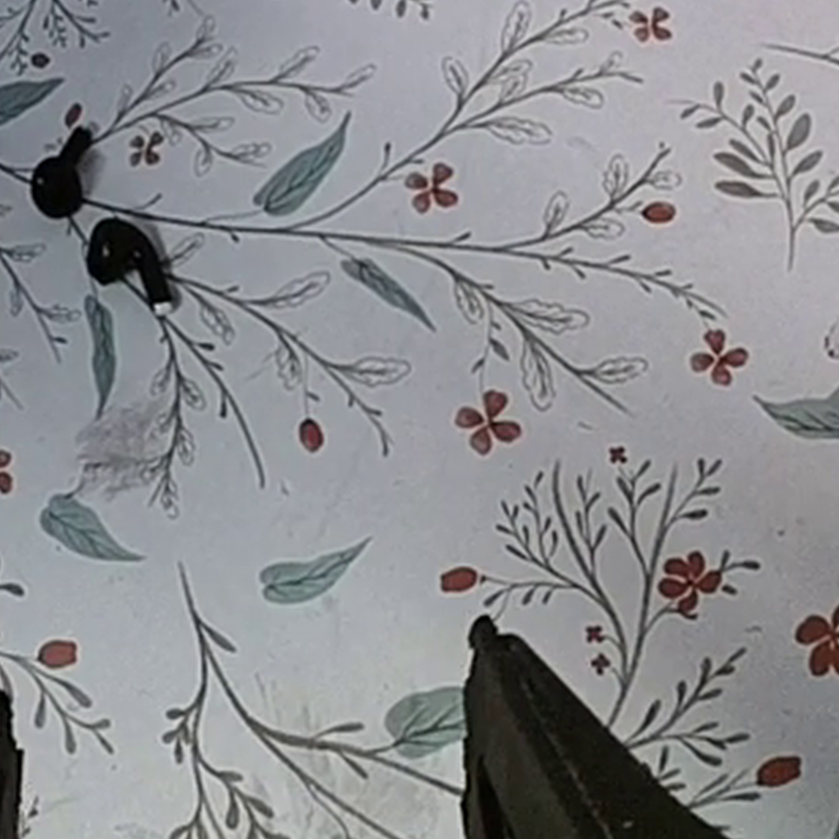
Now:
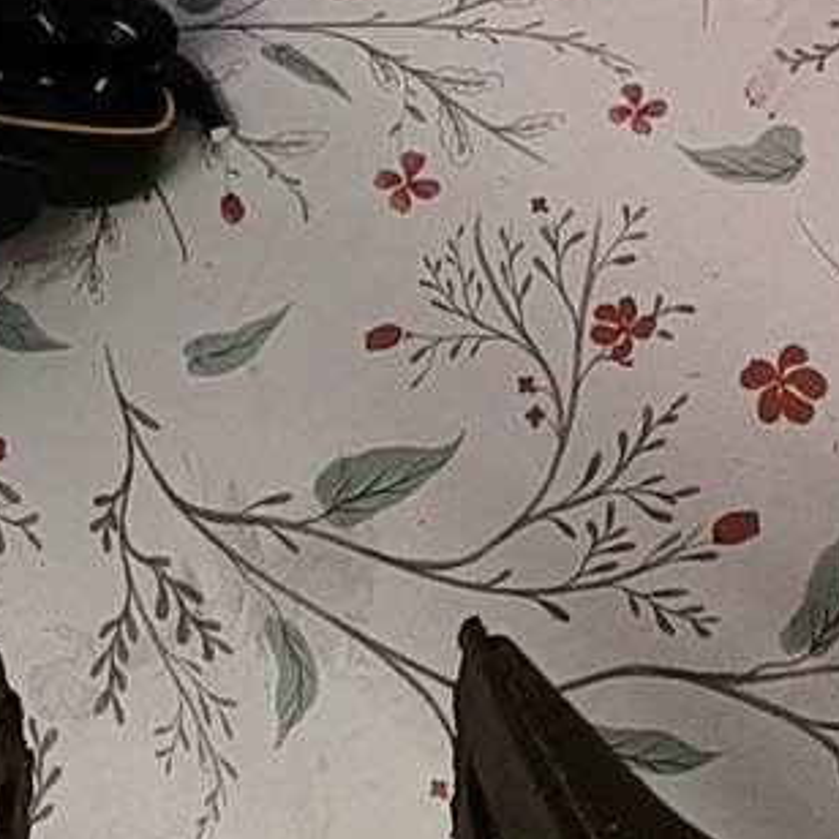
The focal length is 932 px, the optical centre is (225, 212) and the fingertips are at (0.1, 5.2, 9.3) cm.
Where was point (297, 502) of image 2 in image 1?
[368, 732]
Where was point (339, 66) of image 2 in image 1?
[422, 290]
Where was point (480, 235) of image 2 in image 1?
[558, 483]
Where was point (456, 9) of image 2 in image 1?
[543, 236]
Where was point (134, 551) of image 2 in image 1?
[206, 764]
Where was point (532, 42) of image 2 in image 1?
[618, 278]
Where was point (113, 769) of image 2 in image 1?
out of view
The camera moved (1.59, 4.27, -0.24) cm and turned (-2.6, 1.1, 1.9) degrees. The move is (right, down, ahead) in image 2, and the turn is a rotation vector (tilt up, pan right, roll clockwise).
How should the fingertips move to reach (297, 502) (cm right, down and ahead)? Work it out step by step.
Match in image 1: (368, 732)
Lens distortion: too large to triangulate
Depth ≈ 18.6 cm
Right of the camera ≈ 1.5 cm
Down from the camera ≈ 6.0 cm
From the fingertips = (right, down, depth) − fingertips = (1.5, 6.0, 18.6) − (0.1, 5.2, 9.3) = (1.4, 0.8, 9.3) cm
Between the fingers? no
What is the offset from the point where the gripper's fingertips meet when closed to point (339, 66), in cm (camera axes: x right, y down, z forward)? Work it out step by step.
Match in image 1: (422, 290)
Lens distortion: small
Without the rotation = (422, 290) rotated by (2.6, -1.1, -1.9) degrees = (405, 241)
Shift in y = 241 − 66 = 175 px
Pixels from centre = 241 − 212 = 29 px
Depth = (focal length × move down − pixels from centre × move ahead) / shift = (932 × 4.27 − 29 × (-0.24)) / 175 = (3979.64 − (-6.96)) / 175 = 3986.6 / 175 = 22.8 cm
Right of the camera = (x − centre x) × depth / focal length = (339 − 225) × 22.8 / 932 = 2.8 cm
Down from the camera = (y − centre y) × depth / focal length = (66 − 212) × 22.8 / 932 = -3.6 cm
From the fingertips = (right, down, depth) − fingertips = (2.8, -3.6, 22.8) − (0.1, 5.2, 9.3) = (2.7, -8.8, 13.5) cm
Between the fingers? no
